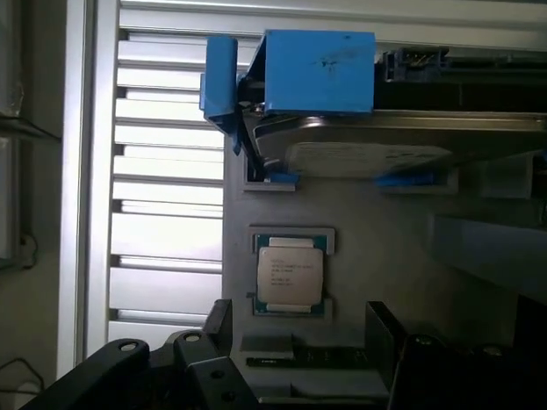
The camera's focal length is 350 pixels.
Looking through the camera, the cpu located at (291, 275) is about 22.4 cm away.
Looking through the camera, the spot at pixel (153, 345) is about 24.8 cm away.
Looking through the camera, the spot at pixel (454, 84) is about 8.7 cm away.
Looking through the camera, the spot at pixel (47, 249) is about 106.6 cm away.
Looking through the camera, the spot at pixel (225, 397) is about 7.1 cm away.
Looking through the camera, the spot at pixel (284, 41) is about 8.3 cm away.
